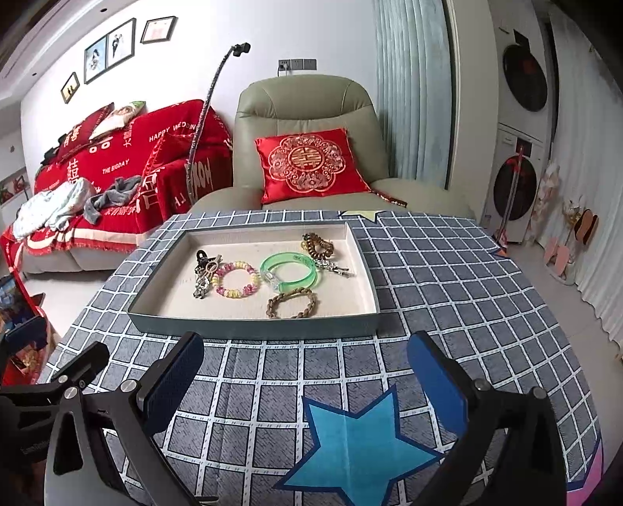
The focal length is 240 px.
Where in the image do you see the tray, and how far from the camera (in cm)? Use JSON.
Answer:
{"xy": [252, 323], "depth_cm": 22.3}

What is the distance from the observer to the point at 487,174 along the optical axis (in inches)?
36.42

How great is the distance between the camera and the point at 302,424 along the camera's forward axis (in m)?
0.164

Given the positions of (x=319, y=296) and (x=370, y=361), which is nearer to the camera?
(x=370, y=361)

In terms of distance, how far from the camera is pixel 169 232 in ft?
1.554

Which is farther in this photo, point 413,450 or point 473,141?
point 473,141

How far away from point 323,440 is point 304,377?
6.5cm

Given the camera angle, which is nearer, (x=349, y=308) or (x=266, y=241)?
(x=349, y=308)

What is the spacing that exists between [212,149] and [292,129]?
0.527m

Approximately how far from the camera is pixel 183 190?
0.864 m

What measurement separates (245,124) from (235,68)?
2.386ft

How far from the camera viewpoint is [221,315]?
0.266 meters

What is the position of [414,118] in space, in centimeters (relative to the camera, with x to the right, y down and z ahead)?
(48.8, -64.3, 94.5)

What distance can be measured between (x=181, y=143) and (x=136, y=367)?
1152 mm

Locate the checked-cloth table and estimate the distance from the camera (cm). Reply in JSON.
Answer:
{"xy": [449, 280], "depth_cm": 31.7}

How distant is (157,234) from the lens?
1.516 ft

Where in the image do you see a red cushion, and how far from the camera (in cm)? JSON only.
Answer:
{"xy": [307, 166], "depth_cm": 90.7}

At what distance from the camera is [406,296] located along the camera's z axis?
0.294 m

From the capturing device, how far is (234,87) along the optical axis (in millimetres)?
1352

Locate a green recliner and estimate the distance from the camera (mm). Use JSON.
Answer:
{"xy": [307, 115], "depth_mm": 1076}

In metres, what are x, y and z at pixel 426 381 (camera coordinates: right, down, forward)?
(0.048, 0.052, 0.081)
